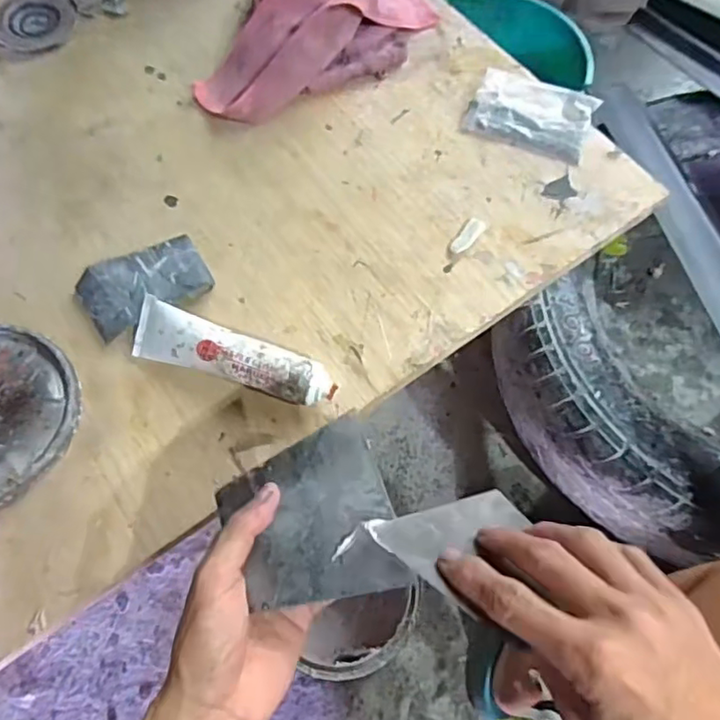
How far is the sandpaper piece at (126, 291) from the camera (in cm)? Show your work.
Edges: (85, 311), (199, 254)
True size ≈ 11.1 cm
Apparent size = √((199 - 85)² + (311 - 254)²) = 127 px
Focal length ≈ 610 px
Distance from the camera = focal length · true size / apparent size = 610 · 11.1 / 127 = 53.3 cm
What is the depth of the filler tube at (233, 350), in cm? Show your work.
Edges: (137, 323), (330, 400)
True size ≈ 16.5 cm
Apparent size = √((330 - 137)² + (400 - 323)²) = 208 px
Distance from the camera = focal length · true size / apparent size = 610 · 16.5 / 208 = 48.4 cm
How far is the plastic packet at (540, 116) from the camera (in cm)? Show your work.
Edges: (473, 96), (588, 132)
True size ≈ 11.7 cm
Apparent size = √((588 - 473)² + (132 - 96)²) = 121 px
Distance from the camera = focal length · true size / apparent size = 610 · 11.7 / 121 = 59.0 cm
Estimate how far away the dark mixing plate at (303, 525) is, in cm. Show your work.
Edges: (327, 423), (385, 591)
True size ≈ 10.3 cm
Apparent size = √((385 - 327)² + (591 - 423)²) = 178 px
Distance from the camera = focal length · true size / apparent size = 610 · 10.3 / 178 = 35.3 cm
